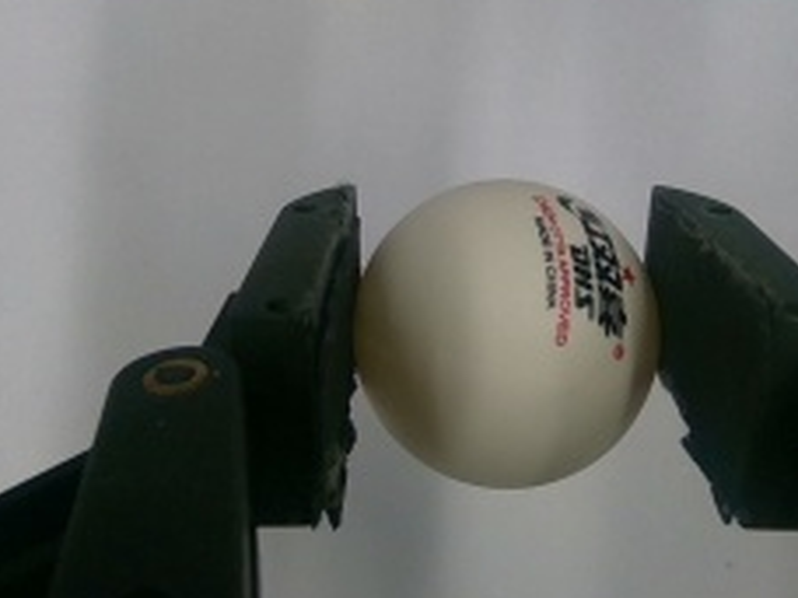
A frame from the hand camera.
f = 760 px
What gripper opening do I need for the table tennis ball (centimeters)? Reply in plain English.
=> Best guess: 3.3 centimetres.
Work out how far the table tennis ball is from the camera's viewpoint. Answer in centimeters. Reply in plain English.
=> 7.5 centimetres, roughly.
